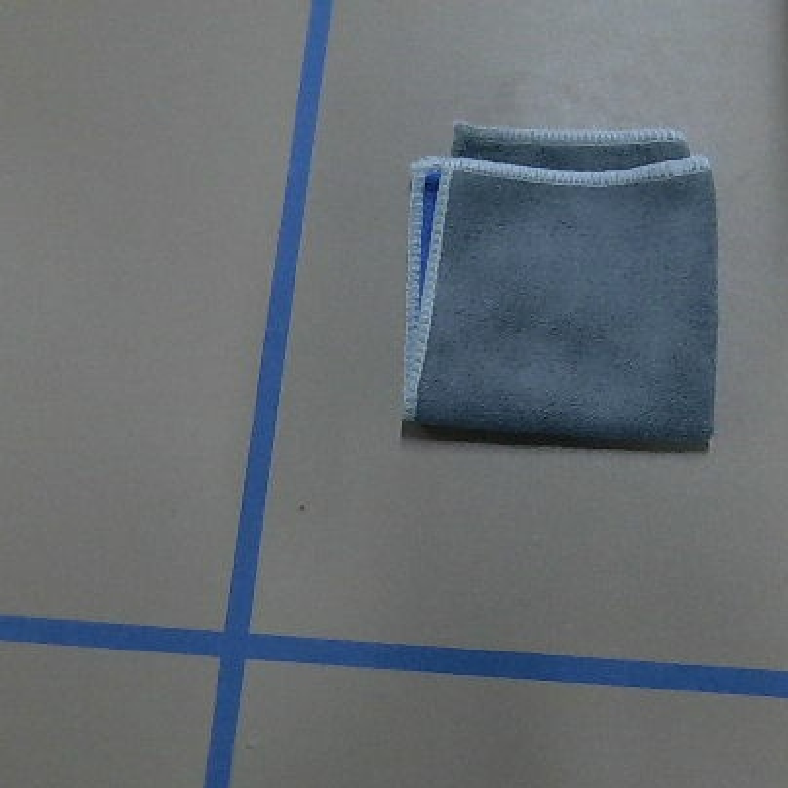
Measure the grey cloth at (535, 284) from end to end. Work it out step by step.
Physical size ≈ 12.8 cm
Opposite edges: (409, 282), (715, 288)
Size in the image = sqrt((715 - 409)^2 + (288 - 282)^2) = 306 px
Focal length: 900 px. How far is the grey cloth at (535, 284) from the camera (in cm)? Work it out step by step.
Depth = focal length * physical size / size in the image = 900 * 12.8 / 306 = 37.6 cm
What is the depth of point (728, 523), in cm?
36.1
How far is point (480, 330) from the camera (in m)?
0.37
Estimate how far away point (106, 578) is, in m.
0.37
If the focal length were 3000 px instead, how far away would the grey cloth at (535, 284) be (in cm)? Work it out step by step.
Depth = focal length * physical size / size in the image = 3000 * 12.8 / 306 = 125.5 cm
